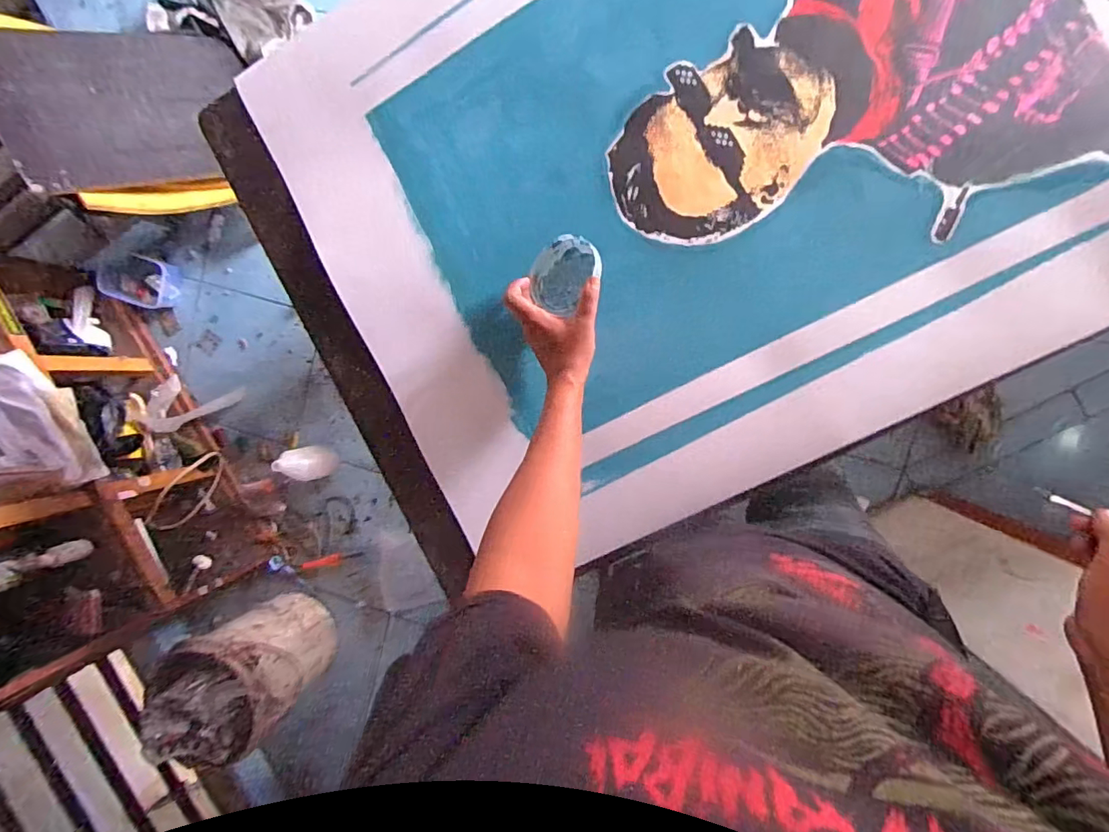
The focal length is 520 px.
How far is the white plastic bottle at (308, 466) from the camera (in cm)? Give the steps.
Endpoints: (271, 470), (338, 457)
Physical span ≈ 18.3 cm
Apparent span = sqrt((338 - 271)^2 + (470 - 457)^2) = 68 px
Depth = focal length * physical span / apparent span = 520 * 18.3 / 68 = 139.9 cm
